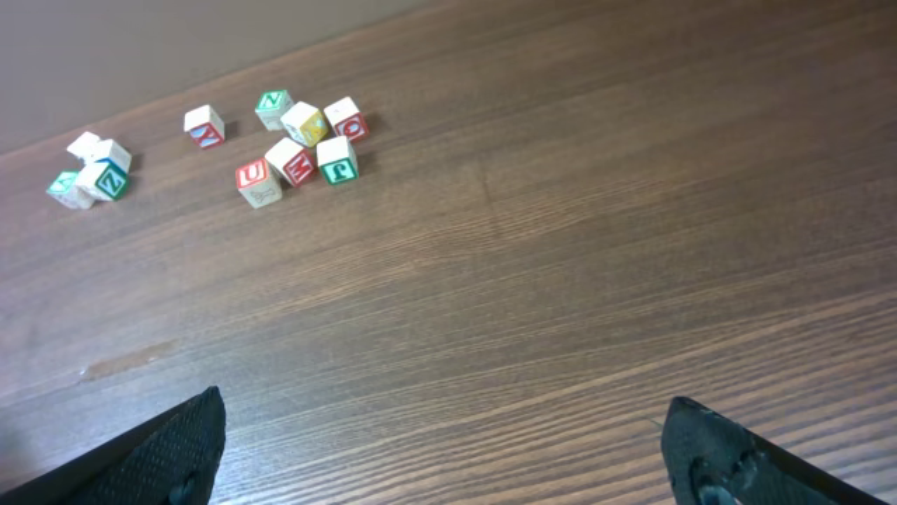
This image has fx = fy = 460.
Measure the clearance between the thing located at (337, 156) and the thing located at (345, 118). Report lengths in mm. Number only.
22

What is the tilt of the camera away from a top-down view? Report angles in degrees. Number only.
33

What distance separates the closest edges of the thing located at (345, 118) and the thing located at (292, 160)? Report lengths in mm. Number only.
34

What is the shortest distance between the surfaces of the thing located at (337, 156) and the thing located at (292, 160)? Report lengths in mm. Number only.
13

